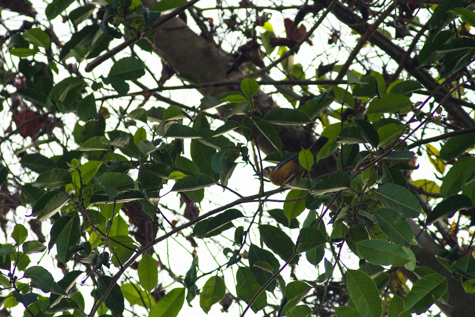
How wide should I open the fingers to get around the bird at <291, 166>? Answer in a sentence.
My estimate is 6 centimetres.
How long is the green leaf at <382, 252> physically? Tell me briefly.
Looks like 10 centimetres.
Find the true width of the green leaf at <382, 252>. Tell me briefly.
The green leaf at <382, 252>: about 4 centimetres.
